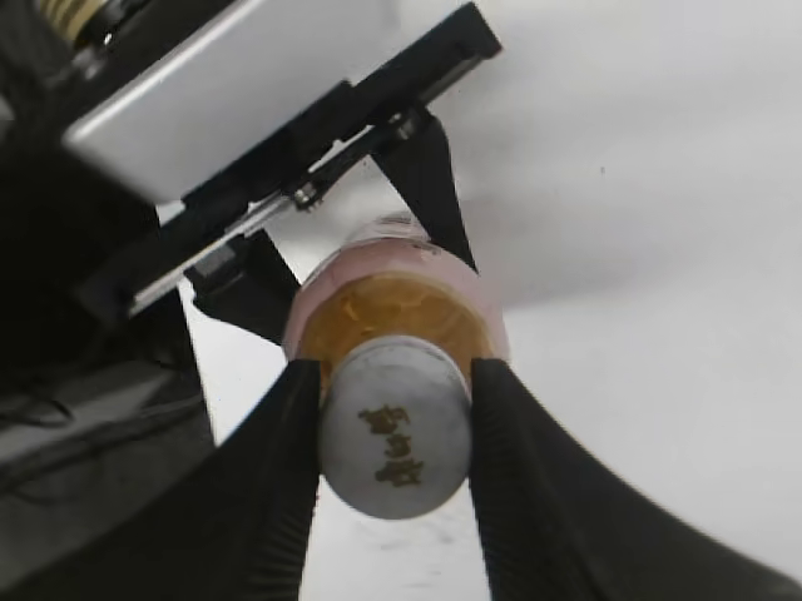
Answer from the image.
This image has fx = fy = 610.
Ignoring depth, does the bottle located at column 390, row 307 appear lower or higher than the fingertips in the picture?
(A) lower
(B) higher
B

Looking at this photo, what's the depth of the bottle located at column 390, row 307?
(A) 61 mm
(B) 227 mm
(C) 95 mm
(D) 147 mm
D

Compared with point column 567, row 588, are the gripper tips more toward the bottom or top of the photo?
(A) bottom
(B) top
B

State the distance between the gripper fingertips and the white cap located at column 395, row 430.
12 mm

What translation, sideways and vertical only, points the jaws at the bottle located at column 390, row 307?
1 mm left, 6 mm up

